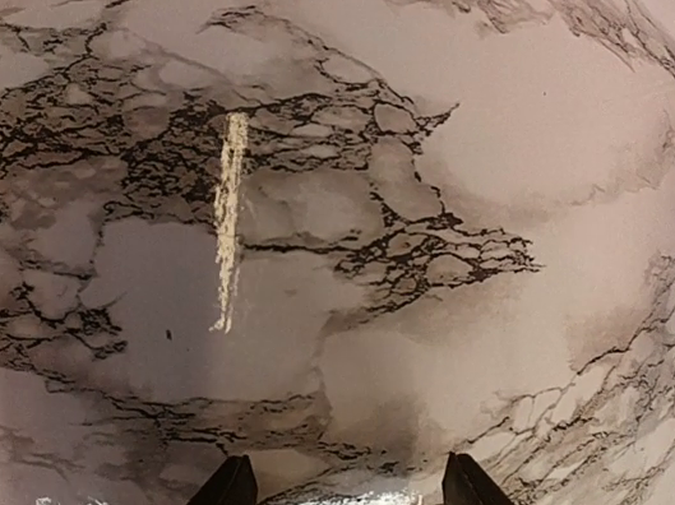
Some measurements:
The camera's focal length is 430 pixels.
### How much distance separates the camera from pixel <157, 193>? Measure in centimeters.
9.1 centimetres.

### depth from camera for pixel <296, 221>
Measure in centimeters.
10.2 centimetres.

### Pixel <651, 417> or pixel <197, 240>: which one is nearer the camera?
Pixel <197, 240>.

### Judging by depth only, is pixel <659, 42> nearer to the viewer than pixel <63, 337>?
No.

### does pixel <139, 311> sit further than 6 centimetres away from the lens
Yes.

### Can you estimate how far pixel <651, 417> is from pixel <157, 193>? Measure in centimeters.
22.6 centimetres.

